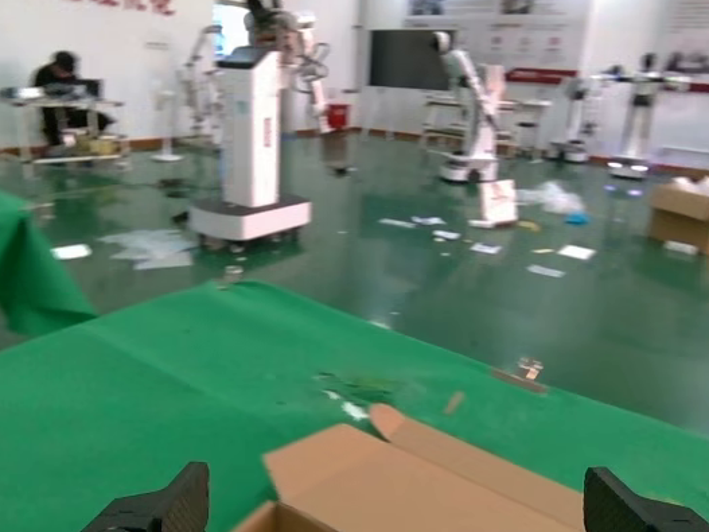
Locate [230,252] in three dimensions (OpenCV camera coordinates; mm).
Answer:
(-715, -79, 3067)

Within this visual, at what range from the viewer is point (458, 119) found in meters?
6.19

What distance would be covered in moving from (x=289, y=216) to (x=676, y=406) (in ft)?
7.00

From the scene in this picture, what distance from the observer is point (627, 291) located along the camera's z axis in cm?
289.9

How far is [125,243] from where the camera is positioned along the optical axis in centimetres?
302.3

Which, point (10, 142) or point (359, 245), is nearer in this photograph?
point (359, 245)

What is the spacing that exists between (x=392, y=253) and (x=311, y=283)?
0.67 metres

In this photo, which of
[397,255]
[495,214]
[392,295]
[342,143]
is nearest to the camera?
[392,295]

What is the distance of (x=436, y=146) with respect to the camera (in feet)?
20.92

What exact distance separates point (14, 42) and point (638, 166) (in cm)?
585.8

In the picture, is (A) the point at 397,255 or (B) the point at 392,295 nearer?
(B) the point at 392,295

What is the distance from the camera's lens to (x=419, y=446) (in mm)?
549

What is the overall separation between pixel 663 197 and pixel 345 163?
9.917ft

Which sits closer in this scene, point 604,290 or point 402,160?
point 604,290

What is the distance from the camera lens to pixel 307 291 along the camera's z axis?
103.72 inches

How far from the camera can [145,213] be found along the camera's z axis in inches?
140.94

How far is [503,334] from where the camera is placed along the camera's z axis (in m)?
2.37

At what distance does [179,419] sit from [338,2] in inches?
257.22

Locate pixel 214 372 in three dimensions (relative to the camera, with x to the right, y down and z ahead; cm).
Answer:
(-17.3, 13.1, 65.8)

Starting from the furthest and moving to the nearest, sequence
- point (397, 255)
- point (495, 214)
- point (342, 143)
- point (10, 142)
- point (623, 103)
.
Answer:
point (342, 143) > point (623, 103) > point (10, 142) > point (495, 214) > point (397, 255)

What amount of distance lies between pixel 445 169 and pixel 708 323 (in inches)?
115.50

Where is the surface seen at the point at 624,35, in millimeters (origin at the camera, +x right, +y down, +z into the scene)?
(2761, -2350, 5222)

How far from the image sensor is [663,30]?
5.06 meters
